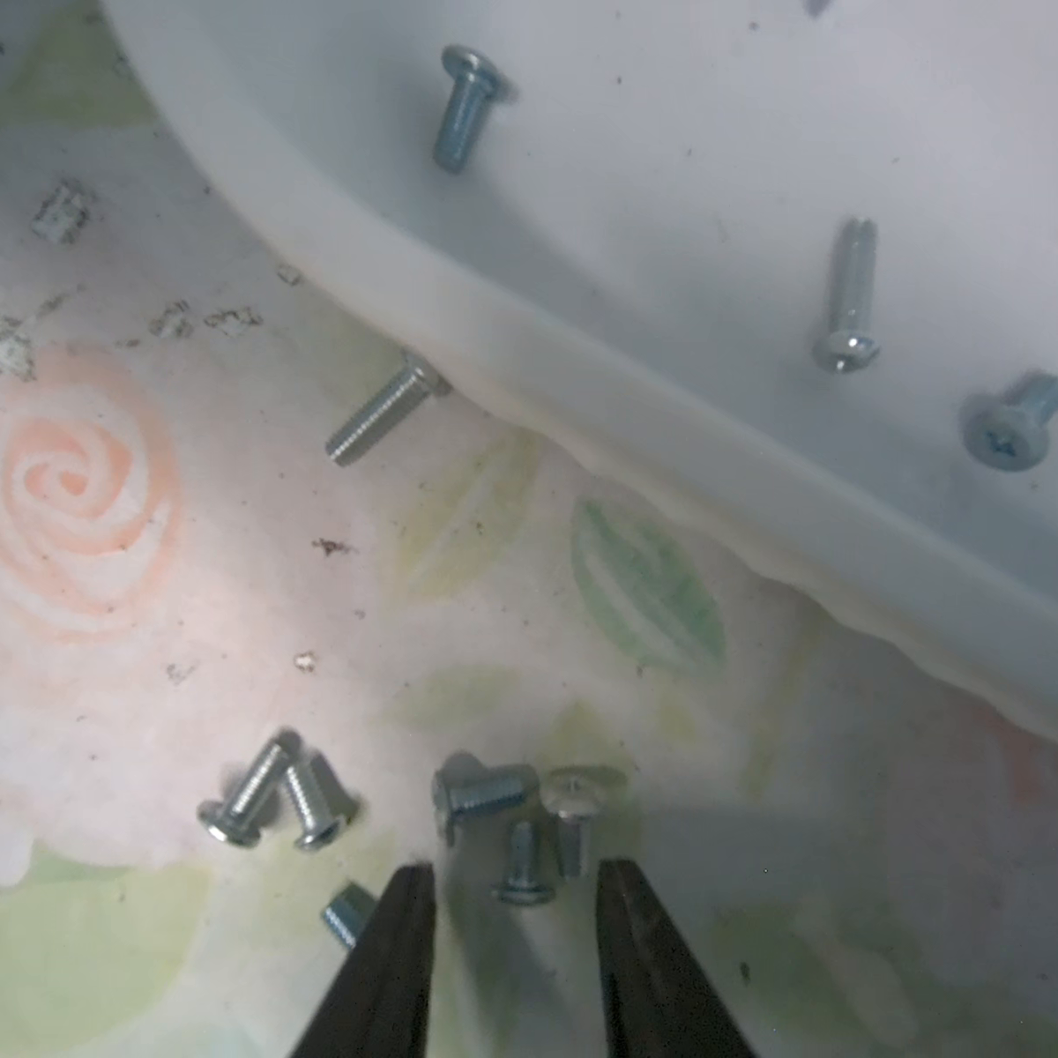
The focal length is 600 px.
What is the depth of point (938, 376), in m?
0.105
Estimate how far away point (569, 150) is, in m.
0.107
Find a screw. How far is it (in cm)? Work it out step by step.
Pixel: (1006, 435)
Edges: (1007, 403), (1042, 458)
Apparent size = √((1042 - 1007)² + (458 - 403)²) = 65 px
Real size ≈ 1.1 cm
Distance = focal length · real size / apparent size = 600 · 1.1 / 65 = 10.2 cm
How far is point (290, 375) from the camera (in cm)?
10.9
